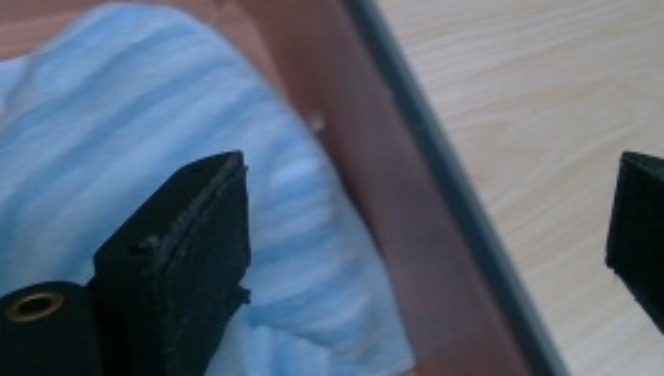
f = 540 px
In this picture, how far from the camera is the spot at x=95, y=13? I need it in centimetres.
~18.2cm
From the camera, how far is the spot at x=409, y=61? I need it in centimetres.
~27.7cm
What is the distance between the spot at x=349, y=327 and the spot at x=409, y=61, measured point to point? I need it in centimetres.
~14.6cm
